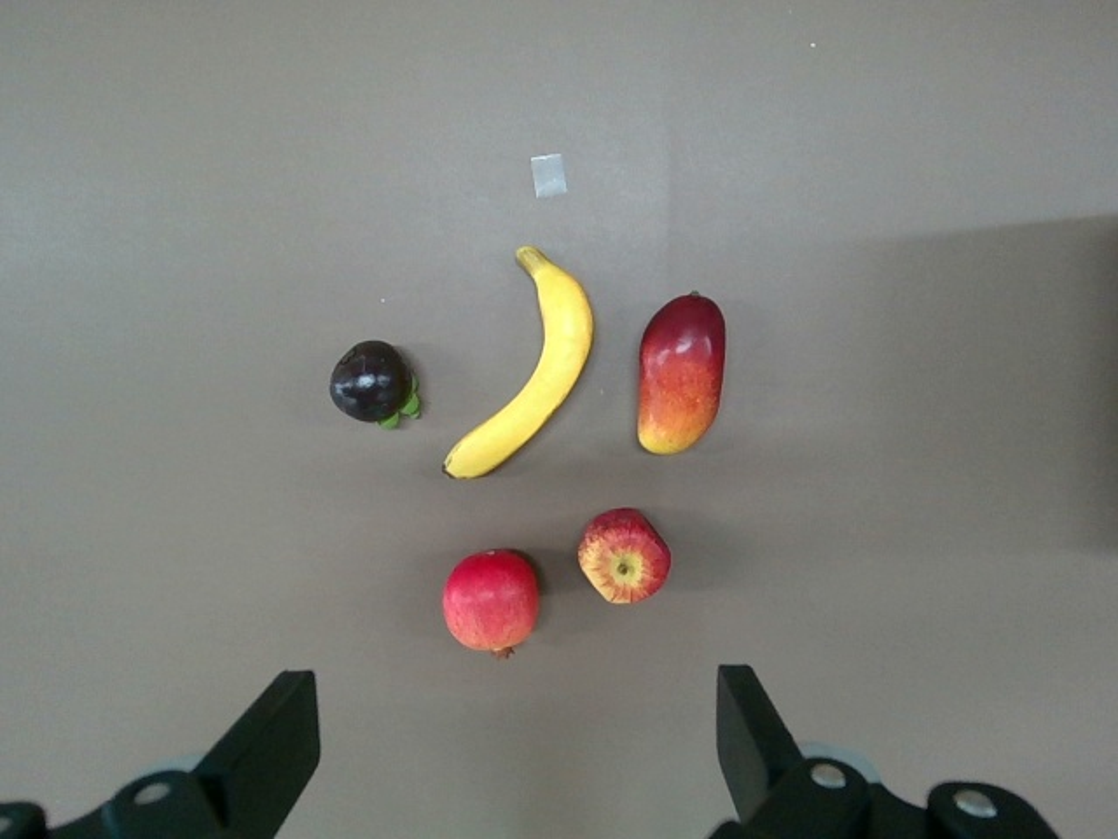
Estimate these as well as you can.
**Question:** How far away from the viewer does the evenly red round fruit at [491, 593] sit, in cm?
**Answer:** The camera is 52.0 centimeters from the evenly red round fruit at [491, 593].

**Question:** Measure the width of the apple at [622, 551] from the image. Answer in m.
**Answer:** Around 0.062 meters across.

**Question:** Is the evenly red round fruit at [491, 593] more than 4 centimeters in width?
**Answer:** yes

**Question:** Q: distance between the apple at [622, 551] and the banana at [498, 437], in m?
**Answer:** Looks like 0.128 meters.

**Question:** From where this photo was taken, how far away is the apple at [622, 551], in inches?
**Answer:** 20.0 inches from the camera.

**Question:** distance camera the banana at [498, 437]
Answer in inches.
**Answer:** Depth: 20.6 inches.

